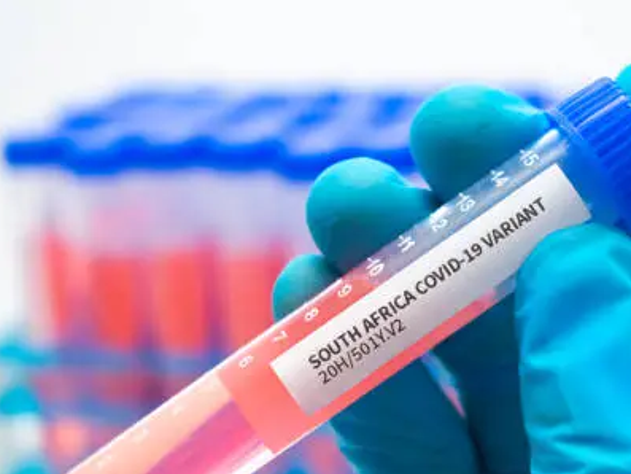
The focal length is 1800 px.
The overall length of the white label works out to five centimetres.
In camera coordinates, the white label has a depth of twenty-five centimetres.
